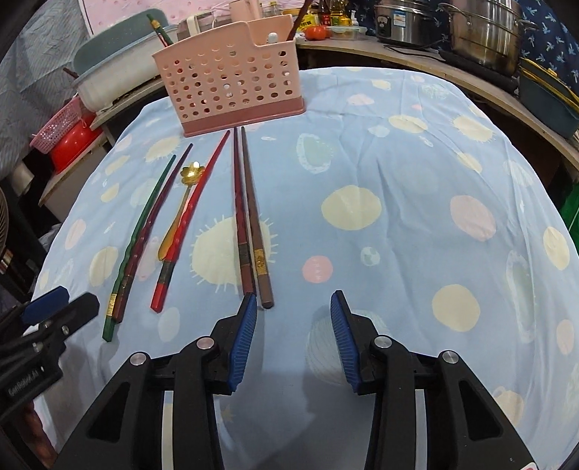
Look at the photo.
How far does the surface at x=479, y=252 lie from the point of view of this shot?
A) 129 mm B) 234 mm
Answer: A
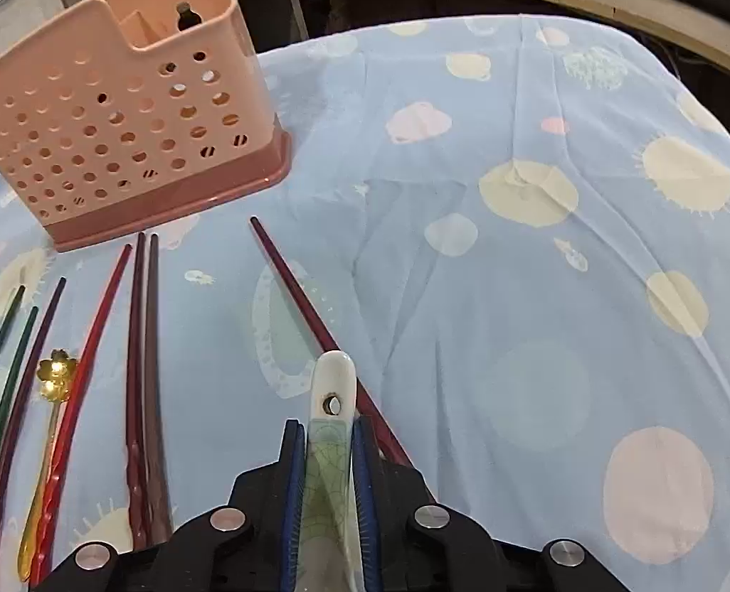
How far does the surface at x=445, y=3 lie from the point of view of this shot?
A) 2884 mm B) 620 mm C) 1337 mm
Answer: B
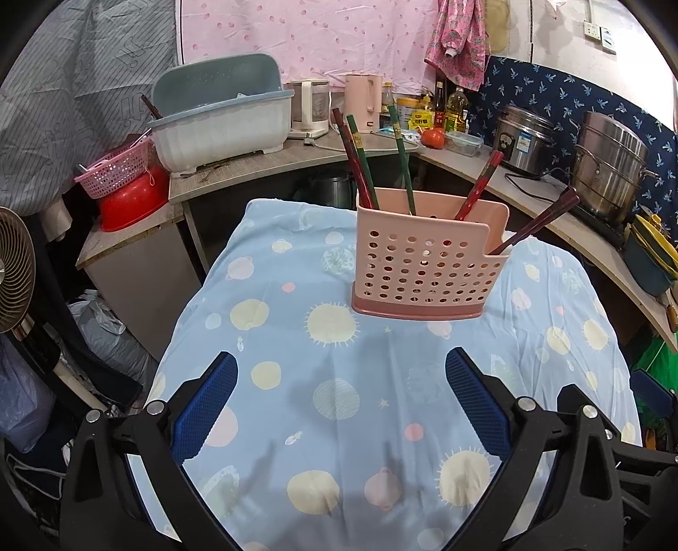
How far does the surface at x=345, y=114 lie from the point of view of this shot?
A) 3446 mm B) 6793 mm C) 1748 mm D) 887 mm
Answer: D
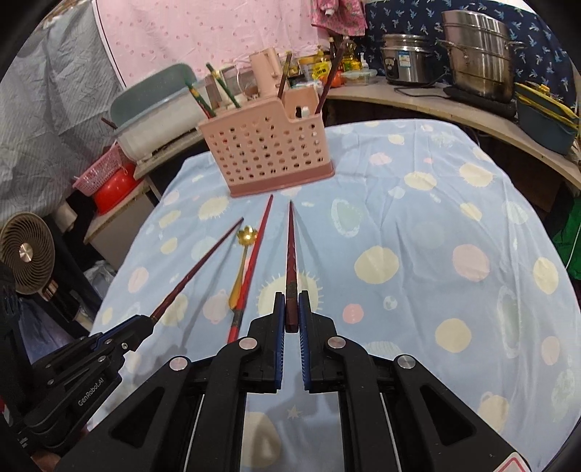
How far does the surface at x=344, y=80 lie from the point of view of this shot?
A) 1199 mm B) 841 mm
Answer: B
